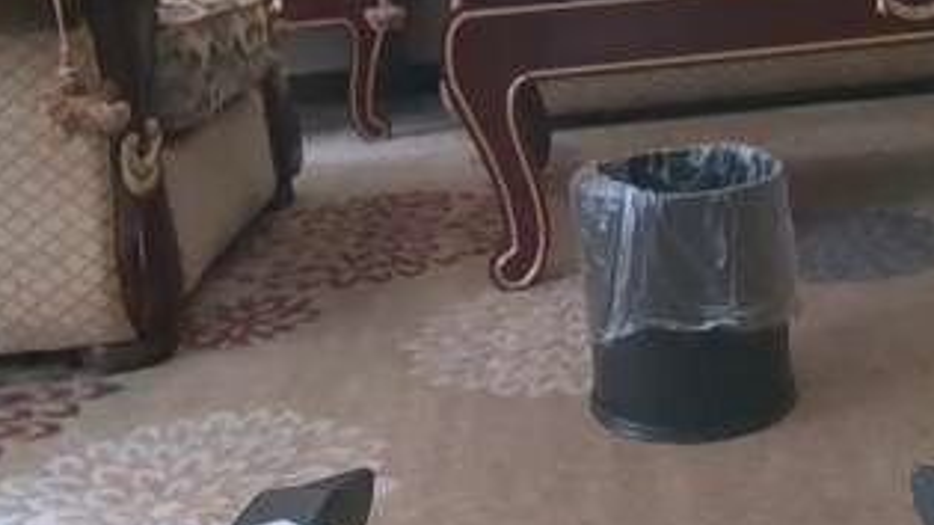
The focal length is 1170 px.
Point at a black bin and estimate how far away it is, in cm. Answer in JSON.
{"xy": [683, 229], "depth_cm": 112.8}
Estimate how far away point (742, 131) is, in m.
2.596
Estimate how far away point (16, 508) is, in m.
1.185
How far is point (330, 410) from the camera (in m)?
1.356
